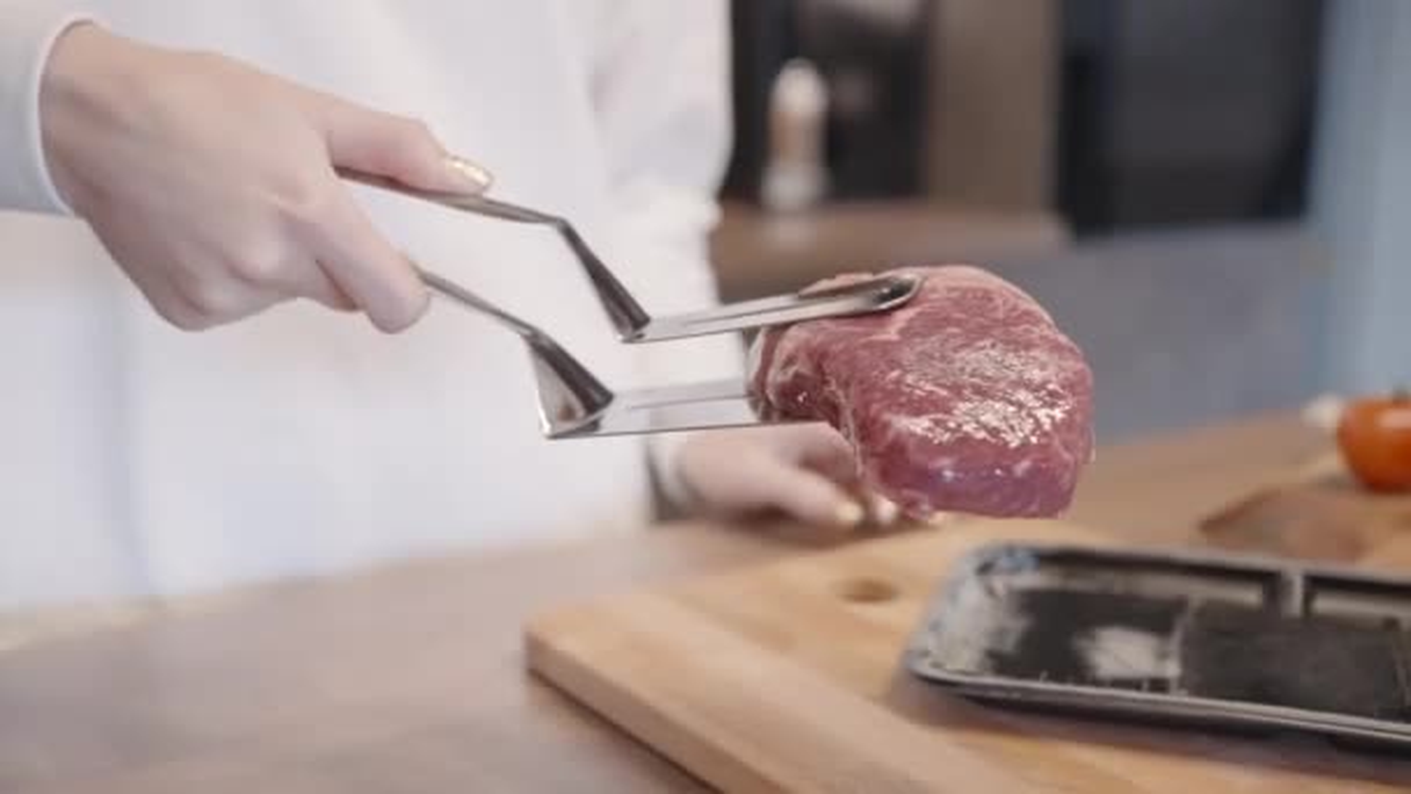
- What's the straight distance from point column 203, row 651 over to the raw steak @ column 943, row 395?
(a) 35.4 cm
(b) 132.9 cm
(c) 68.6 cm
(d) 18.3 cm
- a
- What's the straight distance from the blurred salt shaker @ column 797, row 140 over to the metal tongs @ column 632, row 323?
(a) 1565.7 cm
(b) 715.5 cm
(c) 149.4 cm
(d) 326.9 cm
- c
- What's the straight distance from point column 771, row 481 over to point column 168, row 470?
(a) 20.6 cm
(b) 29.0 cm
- b
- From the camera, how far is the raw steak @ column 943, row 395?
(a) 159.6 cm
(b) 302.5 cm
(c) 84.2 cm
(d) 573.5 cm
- c
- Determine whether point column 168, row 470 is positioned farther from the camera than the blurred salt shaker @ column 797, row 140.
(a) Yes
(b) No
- b
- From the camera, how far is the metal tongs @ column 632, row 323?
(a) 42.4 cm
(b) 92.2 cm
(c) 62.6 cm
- b
